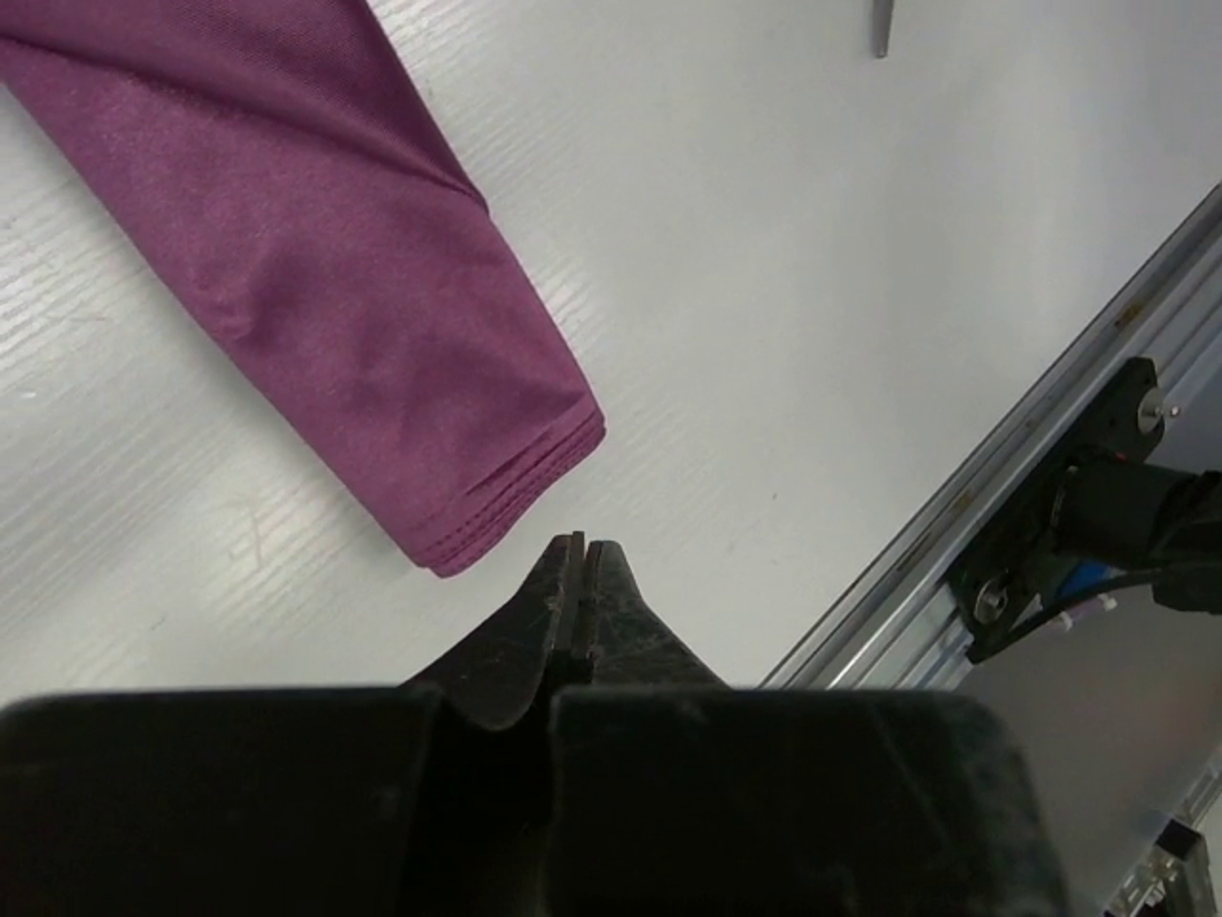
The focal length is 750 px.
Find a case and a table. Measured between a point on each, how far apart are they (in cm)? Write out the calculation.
Case: at (327, 251), depth ≈ 20.1 cm
Table: at (764, 325), depth ≈ 30.7 cm
Gap in the image plane ≈ 13.9 cm
Depth gap = 30.7 − 20.1 = 10.6 cm
Total distance = √(gap in the image plane² + depth gap²) = √(13.9² + 10.6²) = 17.5 cm
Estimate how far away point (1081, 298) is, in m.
0.421
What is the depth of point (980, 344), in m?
0.383
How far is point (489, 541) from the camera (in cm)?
22.7
